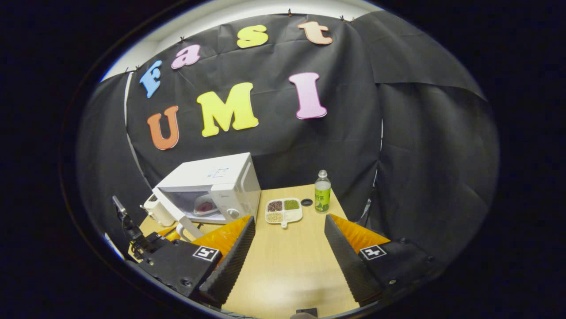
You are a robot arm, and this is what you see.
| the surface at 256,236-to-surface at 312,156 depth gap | 33.8cm |
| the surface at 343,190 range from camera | 89.8cm |
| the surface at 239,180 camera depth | 44.4cm |
